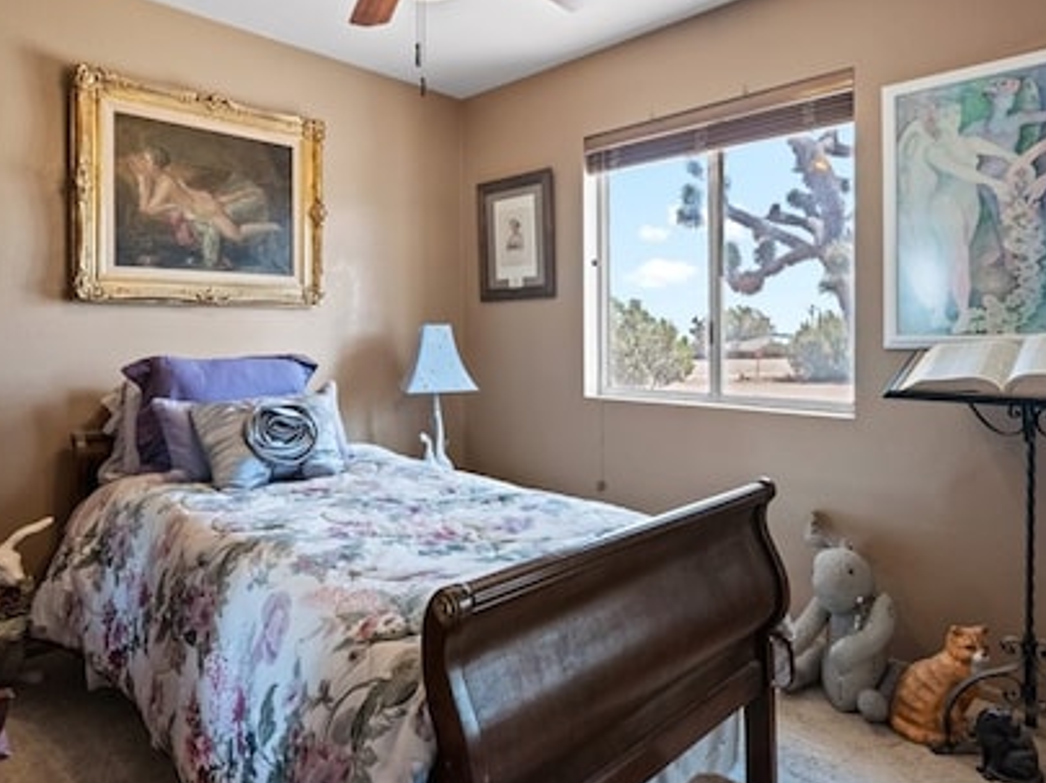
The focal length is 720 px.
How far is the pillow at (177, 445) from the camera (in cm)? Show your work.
Endpoints: (172, 399), (189, 480)
Physical size: about 28.2 cm
Apparent size = sqrt((189 - 172)^2 + (480 - 399)^2) = 83 px
Depth = focal length * physical size / apparent size = 720 * 28.2 / 83 = 244.6 cm
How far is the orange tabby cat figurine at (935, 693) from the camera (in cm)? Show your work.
Endpoints: (963, 625), (917, 745)
Physical size: about 38.0 cm
Apparent size = sqrt((963 - 917)^2 + (745 - 625)^2) = 129 px
Depth = focal length * physical size / apparent size = 720 * 38.0 / 129 = 212.1 cm
